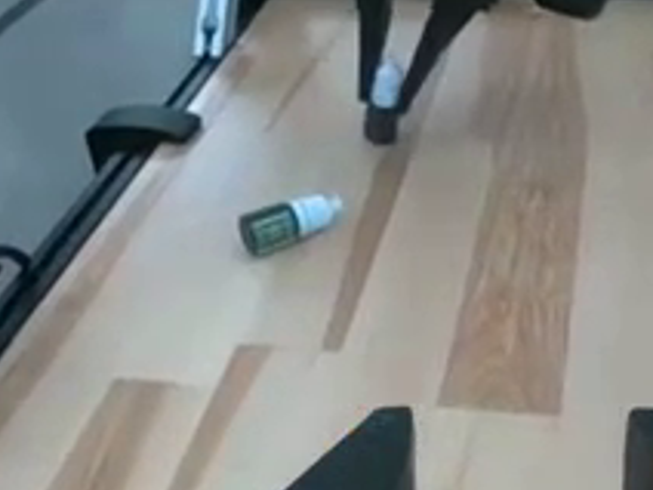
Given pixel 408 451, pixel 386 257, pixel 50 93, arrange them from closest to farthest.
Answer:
1. pixel 408 451
2. pixel 386 257
3. pixel 50 93

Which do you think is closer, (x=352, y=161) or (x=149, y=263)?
(x=149, y=263)

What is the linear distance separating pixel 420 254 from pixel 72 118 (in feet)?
6.844

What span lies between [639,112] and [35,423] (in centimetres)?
34.9

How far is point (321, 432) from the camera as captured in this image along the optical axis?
1.220ft

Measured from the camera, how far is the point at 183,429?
382mm

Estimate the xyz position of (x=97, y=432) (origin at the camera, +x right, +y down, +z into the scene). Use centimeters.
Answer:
(-8.6, 7.1, 38.6)

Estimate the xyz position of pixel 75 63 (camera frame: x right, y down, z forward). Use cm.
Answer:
(-64.4, -47.1, 269.5)

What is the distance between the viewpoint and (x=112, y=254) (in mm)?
484

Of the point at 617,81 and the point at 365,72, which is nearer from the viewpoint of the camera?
the point at 365,72

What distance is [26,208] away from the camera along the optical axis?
210.8 cm

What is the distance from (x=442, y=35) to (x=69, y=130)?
1.986 m

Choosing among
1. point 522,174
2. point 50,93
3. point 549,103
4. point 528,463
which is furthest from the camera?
point 50,93

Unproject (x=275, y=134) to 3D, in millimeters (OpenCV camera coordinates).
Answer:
(-27, -61, 565)

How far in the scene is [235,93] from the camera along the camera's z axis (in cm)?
61.0

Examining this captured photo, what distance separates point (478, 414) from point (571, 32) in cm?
34.4

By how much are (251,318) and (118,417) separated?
71 mm

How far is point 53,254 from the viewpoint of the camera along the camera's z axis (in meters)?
0.489

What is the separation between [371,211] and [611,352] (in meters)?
0.148

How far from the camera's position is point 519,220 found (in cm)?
47.1

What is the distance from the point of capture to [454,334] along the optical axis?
40.9 cm

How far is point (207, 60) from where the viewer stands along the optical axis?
25.78 inches
